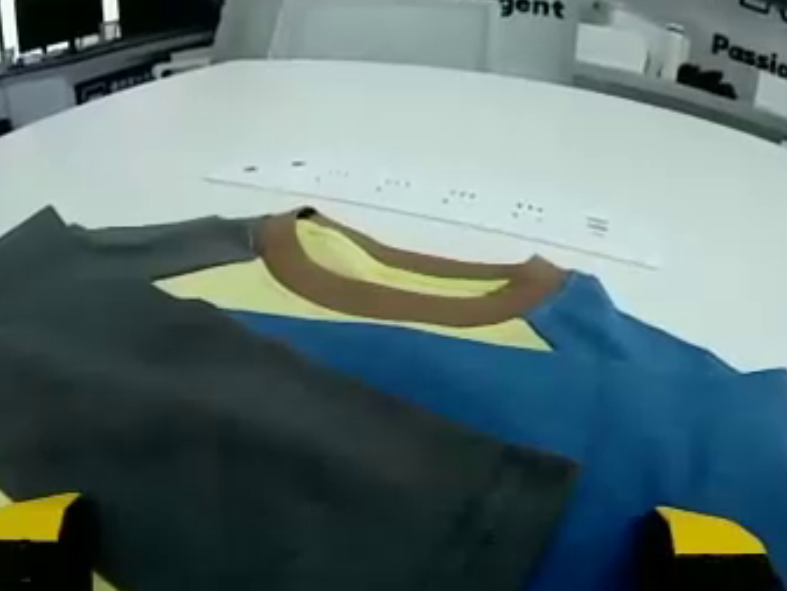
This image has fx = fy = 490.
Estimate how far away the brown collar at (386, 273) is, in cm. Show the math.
Actual size ~ 12.7 cm
Edge pixels: (254, 245), (535, 306)
Apparent size = sqrt((535 - 254)**2 + (306 - 245)**2) = 288 px
Depth = focal length * actual size / apparent size = 490 * 12.7 / 288 = 21.6 cm
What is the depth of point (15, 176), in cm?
36.6
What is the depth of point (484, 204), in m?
0.283
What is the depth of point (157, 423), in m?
0.133
